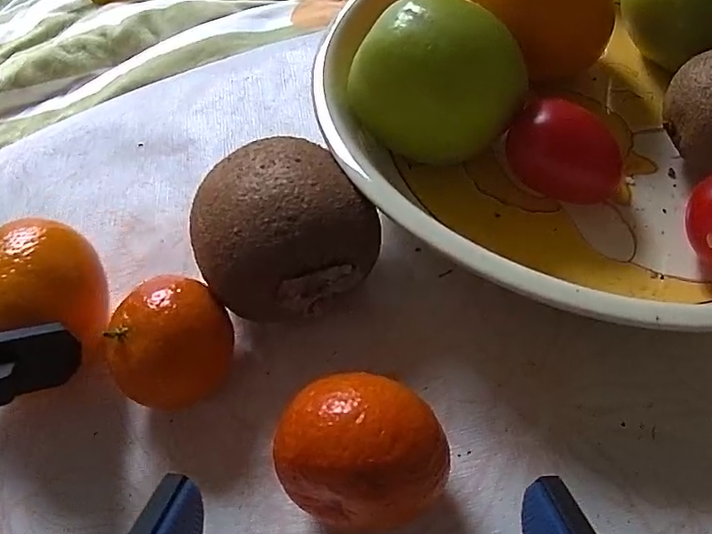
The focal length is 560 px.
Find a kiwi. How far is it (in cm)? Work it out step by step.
Position in the image: (285, 235)
Endpoints: (210, 288), (345, 176)
Apparent span = √((345 − 210)² + (288 − 176)²) = 175 px
Physical span ≈ 4.6 cm
Distance from the camera = focal length × physical span / apparent span = 560 × 4.6 / 175 = 14.7 cm
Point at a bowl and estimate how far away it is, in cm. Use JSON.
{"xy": [623, 264], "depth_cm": 14.7}
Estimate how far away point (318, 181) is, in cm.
14.0
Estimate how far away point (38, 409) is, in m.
0.17
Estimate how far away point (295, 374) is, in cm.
15.7
